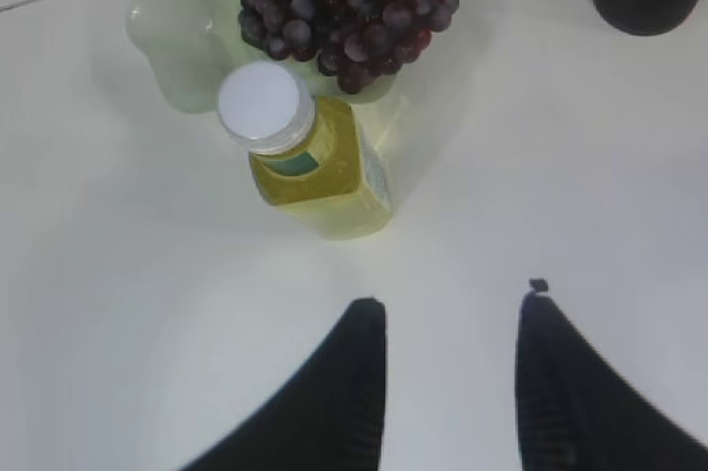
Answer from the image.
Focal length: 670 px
In this image, the bottle sits on the gripper's left.
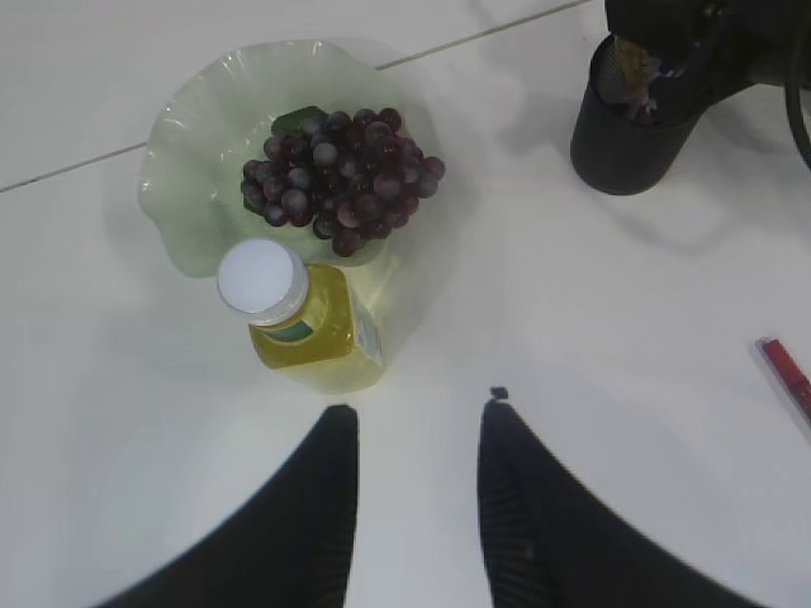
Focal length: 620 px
In this image, the bottle sits on the gripper's left.
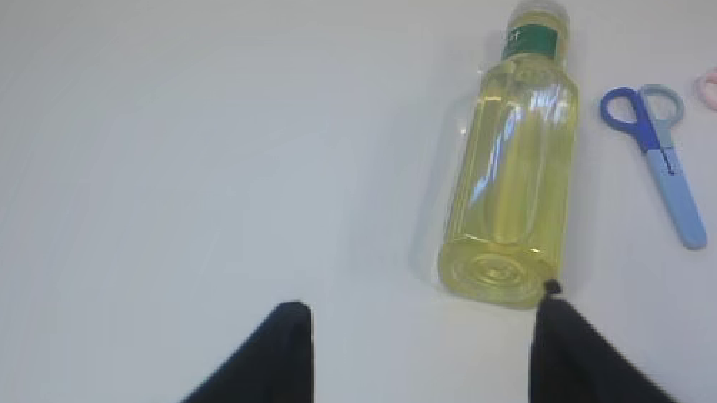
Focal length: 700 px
In this image, the blue-handled scissors sits on the gripper's right.
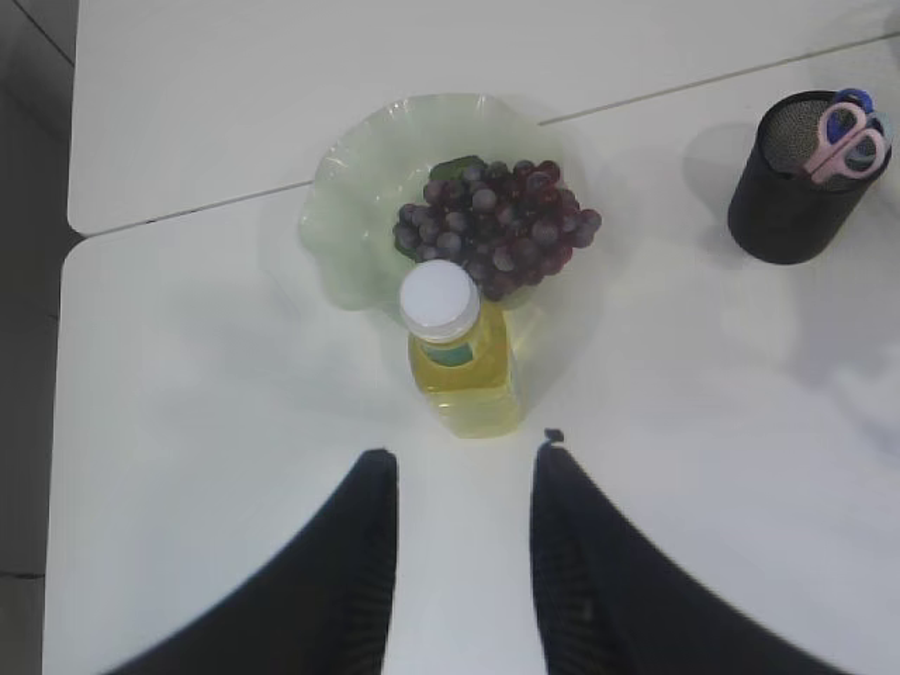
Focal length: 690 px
In this image, the grape at column 485, row 197 sits on the gripper's right.
